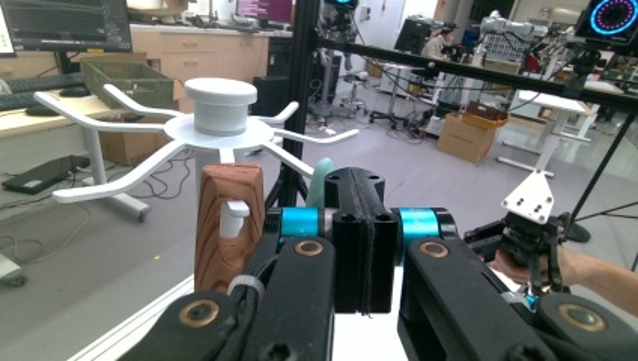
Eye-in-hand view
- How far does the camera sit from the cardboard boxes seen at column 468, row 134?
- 3.08 m.
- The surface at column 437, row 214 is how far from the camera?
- 0.09 m.
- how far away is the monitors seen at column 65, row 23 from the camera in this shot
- 1.42 m.
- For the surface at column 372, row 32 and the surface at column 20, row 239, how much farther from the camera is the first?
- 3.29 m.
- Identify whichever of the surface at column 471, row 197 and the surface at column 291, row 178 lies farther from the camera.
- The surface at column 471, row 197.
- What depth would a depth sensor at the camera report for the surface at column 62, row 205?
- 1.74 m.
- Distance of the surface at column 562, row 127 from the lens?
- 3.05 m.
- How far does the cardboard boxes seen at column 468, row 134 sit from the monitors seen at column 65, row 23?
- 3.03 m.
